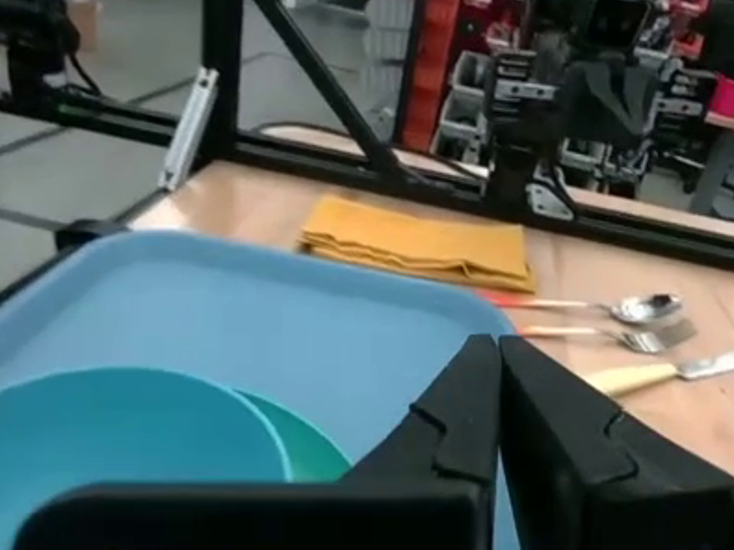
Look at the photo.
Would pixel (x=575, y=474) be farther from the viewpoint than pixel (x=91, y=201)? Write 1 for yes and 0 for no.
0

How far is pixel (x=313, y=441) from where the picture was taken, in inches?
Around 12.9 inches.

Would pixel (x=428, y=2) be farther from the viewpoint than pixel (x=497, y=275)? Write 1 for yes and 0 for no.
1

